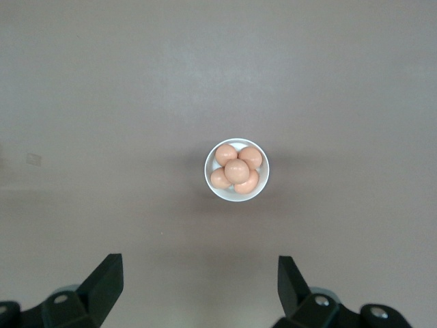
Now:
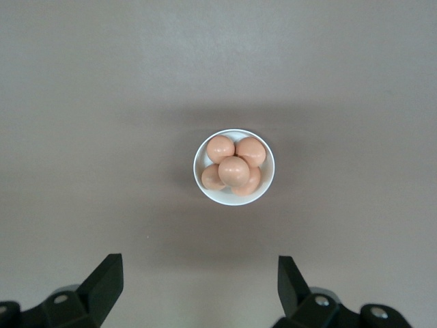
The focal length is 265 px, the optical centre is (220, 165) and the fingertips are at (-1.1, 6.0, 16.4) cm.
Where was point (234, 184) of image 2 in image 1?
[236, 181]
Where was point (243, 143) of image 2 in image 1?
[244, 151]
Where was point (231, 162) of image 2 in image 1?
[235, 162]
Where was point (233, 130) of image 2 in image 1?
[236, 140]
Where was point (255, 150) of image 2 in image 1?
[254, 156]
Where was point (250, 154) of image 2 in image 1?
[250, 158]
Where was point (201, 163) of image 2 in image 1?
[210, 167]
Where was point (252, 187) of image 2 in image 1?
[251, 186]
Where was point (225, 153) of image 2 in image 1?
[230, 157]
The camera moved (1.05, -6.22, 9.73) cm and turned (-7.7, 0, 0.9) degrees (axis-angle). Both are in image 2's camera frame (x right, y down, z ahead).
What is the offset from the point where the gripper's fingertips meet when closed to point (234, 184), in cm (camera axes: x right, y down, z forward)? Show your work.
Same point in image 1: (236, 181)
Lens distortion: small
Without the rotation = (236, 181) rotated by (7.7, 0, -0.9) degrees = (236, 145)
Shift in y = 145 - 184 = -39 px
Pixels from centre = 145 - 165 = -20 px
Depth = (focal length * move down - pixels from centre * move ahead) / shift = (265 * (-6.22) - (-20) * 9.73) / (-39) = (-1648.3 - (-194.6)) / (-39) = -1453.7 / (-39) = 37.3 cm
Right of the camera = (x - centre x) * depth / focal length = (234 - 220) * 37.3 / 265 = 2.0 cm
Down from the camera = (y - centre y) * depth / focal length = (184 - 165) * 37.3 / 265 = 2.7 cm
From the fingertips = (right, down, depth) - fingertips = (2.0, 2.7, 37.3) - (-1.1, 6.0, 16.4) = (3.1, -3.3, 20.9) cm
Between the fingers? no
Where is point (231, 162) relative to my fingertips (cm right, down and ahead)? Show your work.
Same point in image 1: (235, 162)
Lens distortion: small
Without the rotation = (235, 162) rotated by (7.7, 0, -0.9) degrees = (235, 126)
Shift in y = 126 - 162 = -36 px
Pixels from centre = 126 - 165 = -39 px
Depth = (focal length * move down - pixels from centre * move ahead) / shift = (265 * (-6.22) - (-39) * 9.73) / (-36) = (-1648.3 - (-379.47)) / (-36) = -1268.83 / (-36) = 35.2 cm
Right of the camera = (x - centre x) * depth / focal length = (231 - 220) * 35.2 / 265 = 1.5 cm
Down from the camera = (y - centre y) * depth / focal length = (162 - 165) * 35.2 / 265 = -0.4 cm
From the fingertips = (right, down, depth) - fingertips = (1.5, -0.4, 35.2) - (-1.1, 6.0, 16.4) = (2.6, -6.4, 18.8) cm
Between the fingers? no
